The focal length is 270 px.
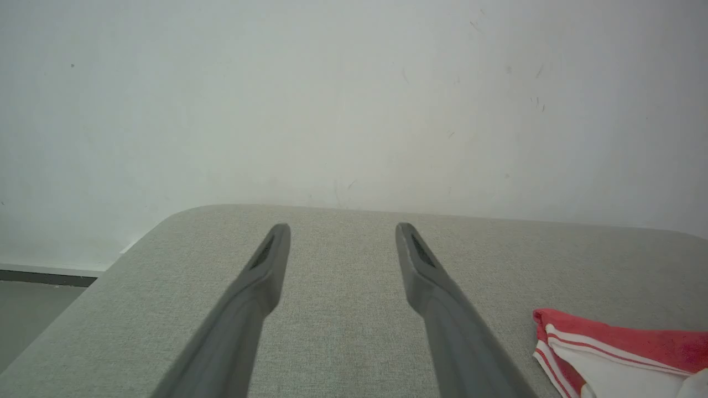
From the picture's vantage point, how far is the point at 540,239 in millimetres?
425

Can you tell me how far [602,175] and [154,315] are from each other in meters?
0.886

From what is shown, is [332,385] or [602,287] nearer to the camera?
[332,385]

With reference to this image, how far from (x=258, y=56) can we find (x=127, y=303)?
17.62 inches

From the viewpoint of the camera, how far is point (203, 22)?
1.608 feet

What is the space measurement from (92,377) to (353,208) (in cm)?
51.5

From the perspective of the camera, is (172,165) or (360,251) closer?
(360,251)

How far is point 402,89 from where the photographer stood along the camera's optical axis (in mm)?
543

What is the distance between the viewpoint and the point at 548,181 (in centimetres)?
63.6

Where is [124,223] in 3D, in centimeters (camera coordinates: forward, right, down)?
(69.5, -58.9, 8.3)

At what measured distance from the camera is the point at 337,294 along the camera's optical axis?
0.288m

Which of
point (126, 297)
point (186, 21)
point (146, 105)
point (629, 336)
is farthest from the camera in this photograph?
point (146, 105)

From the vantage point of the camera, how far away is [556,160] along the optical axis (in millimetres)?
612

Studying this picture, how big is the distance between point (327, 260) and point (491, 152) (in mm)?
463

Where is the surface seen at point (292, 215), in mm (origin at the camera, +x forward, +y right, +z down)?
(459, -100, 40)

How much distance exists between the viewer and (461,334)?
0.203ft

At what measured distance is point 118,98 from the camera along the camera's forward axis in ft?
1.807

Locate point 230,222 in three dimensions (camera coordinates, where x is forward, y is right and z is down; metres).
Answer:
(0.437, -0.194, 0.050)

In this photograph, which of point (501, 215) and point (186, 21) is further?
point (501, 215)

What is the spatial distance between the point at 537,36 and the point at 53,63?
95.5 cm

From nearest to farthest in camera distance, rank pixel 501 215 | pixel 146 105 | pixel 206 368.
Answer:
pixel 206 368 < pixel 146 105 < pixel 501 215

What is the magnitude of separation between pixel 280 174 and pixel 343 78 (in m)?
0.255

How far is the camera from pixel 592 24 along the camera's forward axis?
491mm
